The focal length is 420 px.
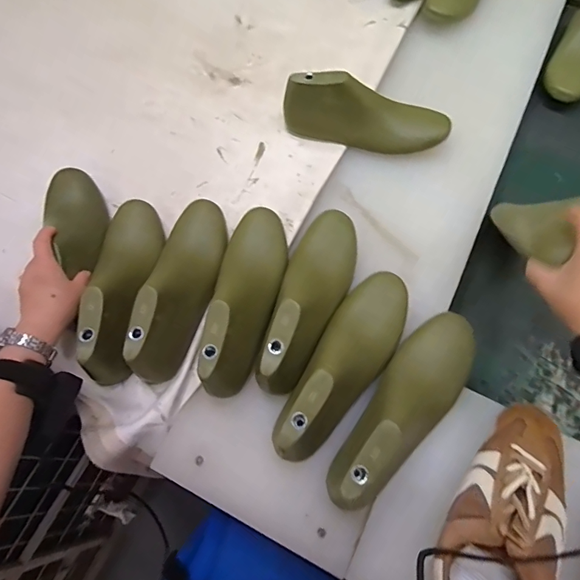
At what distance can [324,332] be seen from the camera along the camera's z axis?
496 millimetres

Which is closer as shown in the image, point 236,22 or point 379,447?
point 379,447

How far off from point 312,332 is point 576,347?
25.6 cm

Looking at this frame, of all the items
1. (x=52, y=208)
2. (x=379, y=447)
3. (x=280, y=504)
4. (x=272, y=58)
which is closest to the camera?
(x=379, y=447)

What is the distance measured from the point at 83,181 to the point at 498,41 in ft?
2.406

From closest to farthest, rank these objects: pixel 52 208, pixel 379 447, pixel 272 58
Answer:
pixel 379 447 → pixel 52 208 → pixel 272 58

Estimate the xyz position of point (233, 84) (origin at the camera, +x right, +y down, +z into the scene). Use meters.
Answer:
(-0.098, -0.356, 0.720)

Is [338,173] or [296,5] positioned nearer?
[338,173]

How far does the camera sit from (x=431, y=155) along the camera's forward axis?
24.90 inches

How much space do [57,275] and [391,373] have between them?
15.67 inches

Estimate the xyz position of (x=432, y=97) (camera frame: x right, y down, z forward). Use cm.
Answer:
(23.2, -31.4, 67.8)

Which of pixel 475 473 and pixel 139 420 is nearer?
pixel 475 473

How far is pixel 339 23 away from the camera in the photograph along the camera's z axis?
0.780 meters

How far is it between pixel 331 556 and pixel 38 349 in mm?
368

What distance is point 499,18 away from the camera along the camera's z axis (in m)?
0.745

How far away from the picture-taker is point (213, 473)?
18.60 inches

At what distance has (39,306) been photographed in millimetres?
448

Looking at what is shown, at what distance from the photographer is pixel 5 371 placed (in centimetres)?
39.5

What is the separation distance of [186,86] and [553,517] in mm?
812

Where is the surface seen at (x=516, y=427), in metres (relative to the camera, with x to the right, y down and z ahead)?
(0.244, 0.148, 0.448)

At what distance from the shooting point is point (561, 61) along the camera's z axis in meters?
0.728

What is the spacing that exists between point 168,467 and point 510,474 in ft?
1.188

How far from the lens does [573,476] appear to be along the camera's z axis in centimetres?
43.5
